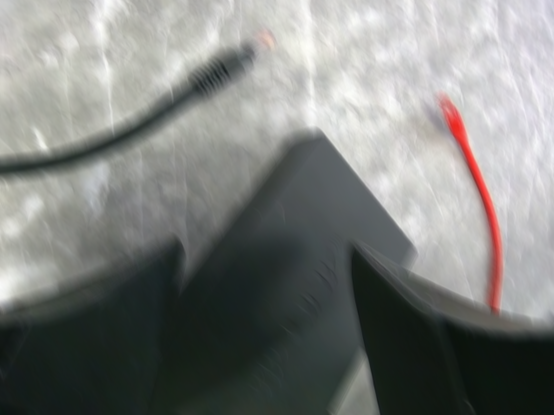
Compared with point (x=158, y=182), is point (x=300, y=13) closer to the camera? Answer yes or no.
no
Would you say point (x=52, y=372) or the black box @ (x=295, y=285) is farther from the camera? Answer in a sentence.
I'd go with the black box @ (x=295, y=285).
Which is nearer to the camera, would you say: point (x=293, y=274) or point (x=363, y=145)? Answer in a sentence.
I'd say point (x=293, y=274).
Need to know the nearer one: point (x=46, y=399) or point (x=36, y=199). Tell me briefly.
Point (x=46, y=399), it seems.
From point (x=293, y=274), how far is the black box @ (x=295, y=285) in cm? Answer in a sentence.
My estimate is 0.6 cm.
